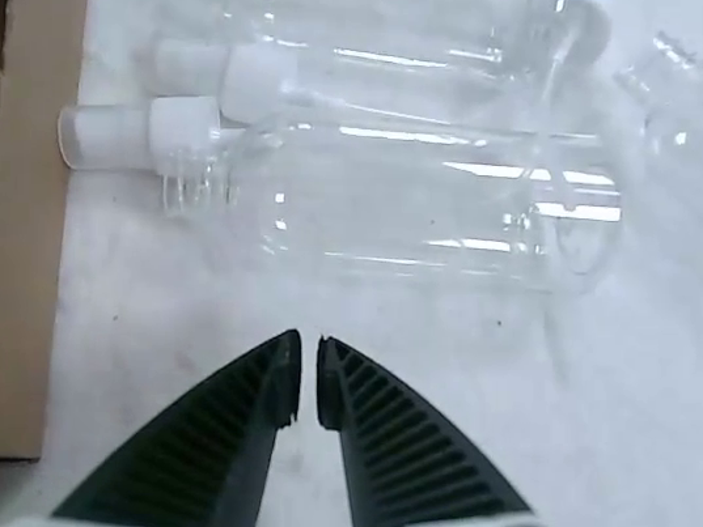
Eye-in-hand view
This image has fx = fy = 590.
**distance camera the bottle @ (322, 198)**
18.2 centimeters

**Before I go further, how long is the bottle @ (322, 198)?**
14.6 centimeters

